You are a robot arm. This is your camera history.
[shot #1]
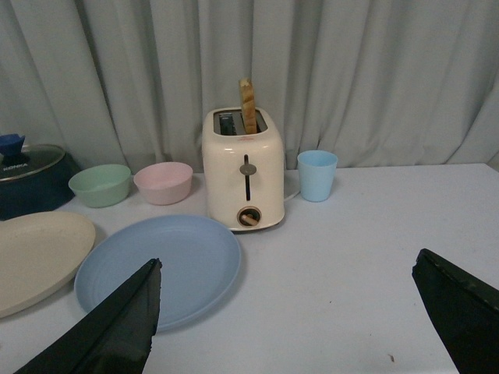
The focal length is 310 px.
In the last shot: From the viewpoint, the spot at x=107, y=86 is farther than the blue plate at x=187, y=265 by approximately 149 millimetres.
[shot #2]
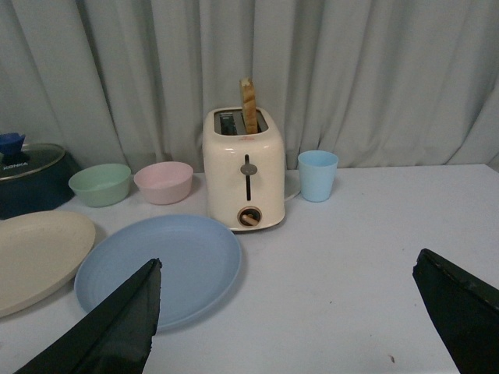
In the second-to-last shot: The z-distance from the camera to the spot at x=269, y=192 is 497 millimetres.
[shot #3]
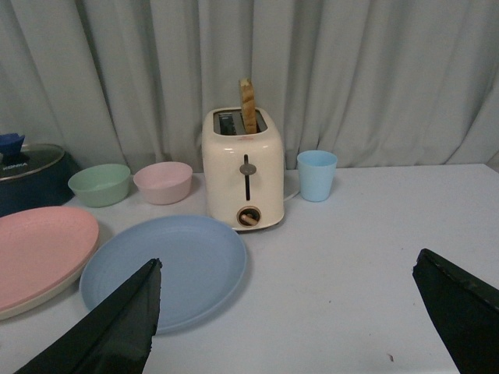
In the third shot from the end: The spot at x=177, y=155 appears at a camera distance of 687 millimetres.
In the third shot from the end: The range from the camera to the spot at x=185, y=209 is 604 millimetres.
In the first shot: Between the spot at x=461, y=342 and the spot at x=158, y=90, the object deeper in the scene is the spot at x=158, y=90.
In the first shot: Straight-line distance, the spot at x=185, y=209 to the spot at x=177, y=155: 145 millimetres.
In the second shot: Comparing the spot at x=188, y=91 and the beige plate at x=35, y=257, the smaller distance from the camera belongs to the beige plate at x=35, y=257.
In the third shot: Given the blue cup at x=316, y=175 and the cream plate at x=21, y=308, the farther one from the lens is the blue cup.
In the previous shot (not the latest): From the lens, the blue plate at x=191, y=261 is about 473 millimetres away.
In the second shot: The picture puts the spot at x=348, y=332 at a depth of 369 millimetres.
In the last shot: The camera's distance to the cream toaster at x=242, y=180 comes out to 477 millimetres.
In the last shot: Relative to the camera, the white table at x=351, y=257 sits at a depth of 481 millimetres.
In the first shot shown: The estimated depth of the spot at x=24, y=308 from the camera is 387 millimetres.
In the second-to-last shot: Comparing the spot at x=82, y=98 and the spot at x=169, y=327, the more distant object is the spot at x=82, y=98.
